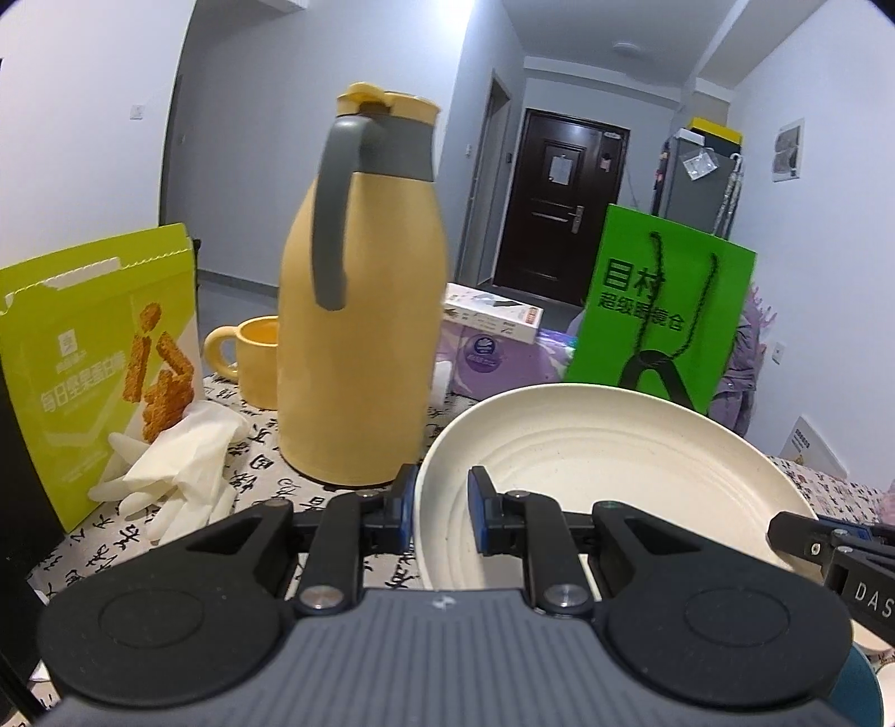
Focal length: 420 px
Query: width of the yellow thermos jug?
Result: Looks like 0.124 metres.
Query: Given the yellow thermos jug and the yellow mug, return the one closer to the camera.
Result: The yellow thermos jug is closer to the camera.
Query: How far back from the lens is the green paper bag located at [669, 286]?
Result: Close to 0.378 metres.
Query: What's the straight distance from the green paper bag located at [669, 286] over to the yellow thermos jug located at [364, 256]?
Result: Approximately 0.305 metres.
